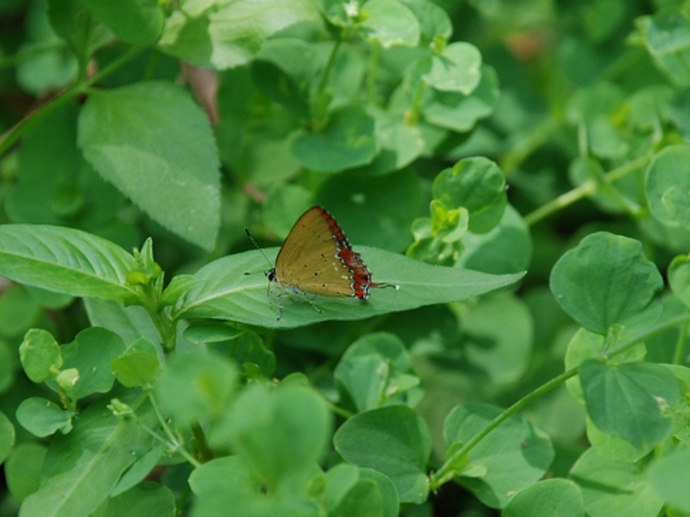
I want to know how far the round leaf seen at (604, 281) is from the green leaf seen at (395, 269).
Around 39 mm
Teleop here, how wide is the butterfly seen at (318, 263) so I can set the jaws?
Around 22 mm
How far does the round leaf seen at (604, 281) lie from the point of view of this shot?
Around 236 mm
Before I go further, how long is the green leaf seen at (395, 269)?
Around 65 mm
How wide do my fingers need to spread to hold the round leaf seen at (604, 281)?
Around 20 mm
